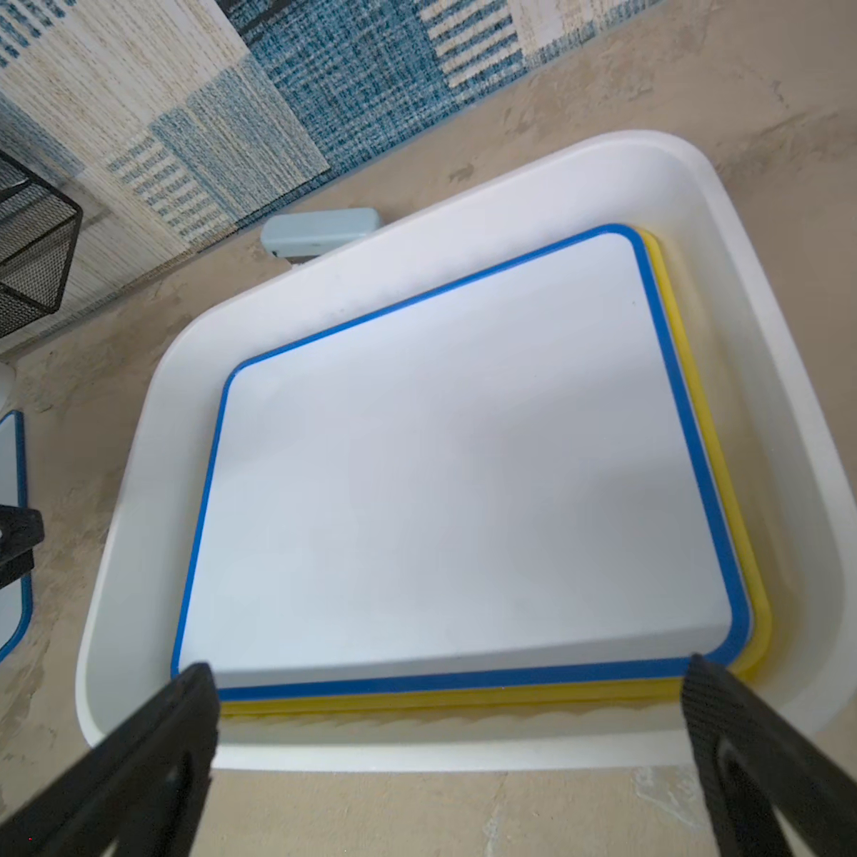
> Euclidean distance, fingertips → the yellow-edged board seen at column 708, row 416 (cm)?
17.9 cm
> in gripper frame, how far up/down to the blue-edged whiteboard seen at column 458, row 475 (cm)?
5.2 cm down
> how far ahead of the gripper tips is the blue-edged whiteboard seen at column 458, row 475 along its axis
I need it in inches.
6.3 in
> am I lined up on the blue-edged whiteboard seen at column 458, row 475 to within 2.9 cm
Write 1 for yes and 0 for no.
0
